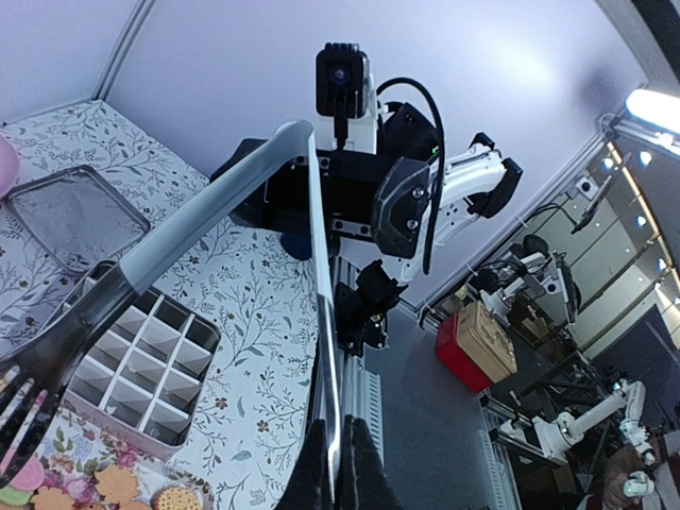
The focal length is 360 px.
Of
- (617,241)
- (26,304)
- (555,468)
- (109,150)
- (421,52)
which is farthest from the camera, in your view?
(617,241)

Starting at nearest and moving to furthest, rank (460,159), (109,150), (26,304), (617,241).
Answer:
(26,304), (460,159), (109,150), (617,241)

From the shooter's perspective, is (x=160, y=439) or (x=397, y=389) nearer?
(x=160, y=439)

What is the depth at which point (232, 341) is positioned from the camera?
502 millimetres

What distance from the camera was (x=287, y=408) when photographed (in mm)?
477

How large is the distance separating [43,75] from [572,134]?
114.9 cm

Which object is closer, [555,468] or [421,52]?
[421,52]

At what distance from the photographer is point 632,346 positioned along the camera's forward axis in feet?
8.466

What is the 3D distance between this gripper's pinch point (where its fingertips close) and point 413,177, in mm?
161

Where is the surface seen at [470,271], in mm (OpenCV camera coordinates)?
(348, 56, 902)

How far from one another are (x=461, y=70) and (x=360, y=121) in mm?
570

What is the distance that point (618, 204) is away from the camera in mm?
3485

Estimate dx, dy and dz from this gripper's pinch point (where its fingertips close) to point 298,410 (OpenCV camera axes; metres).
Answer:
(-0.056, 0.180, 0.393)

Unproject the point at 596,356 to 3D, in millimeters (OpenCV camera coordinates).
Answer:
(2611, 1071, 2893)

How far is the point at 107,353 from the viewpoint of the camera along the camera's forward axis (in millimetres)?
322

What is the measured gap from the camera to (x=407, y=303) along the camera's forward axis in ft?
3.226

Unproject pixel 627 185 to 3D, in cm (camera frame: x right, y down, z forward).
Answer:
(351.7, -78.1, 336.7)

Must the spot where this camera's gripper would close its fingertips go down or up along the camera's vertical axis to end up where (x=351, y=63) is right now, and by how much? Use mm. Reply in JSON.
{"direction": "up", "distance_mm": 176}

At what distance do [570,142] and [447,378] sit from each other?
2.152 ft

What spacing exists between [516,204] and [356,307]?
47.7 cm

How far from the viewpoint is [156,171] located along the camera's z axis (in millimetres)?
662

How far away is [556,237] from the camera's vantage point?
376.1 centimetres

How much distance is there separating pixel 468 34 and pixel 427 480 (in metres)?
0.871

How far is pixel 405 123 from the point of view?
0.304 meters

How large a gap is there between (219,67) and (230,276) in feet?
1.518

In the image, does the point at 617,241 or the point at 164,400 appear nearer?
the point at 164,400

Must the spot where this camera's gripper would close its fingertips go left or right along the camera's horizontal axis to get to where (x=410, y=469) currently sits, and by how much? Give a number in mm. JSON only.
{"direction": "right", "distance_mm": 124}
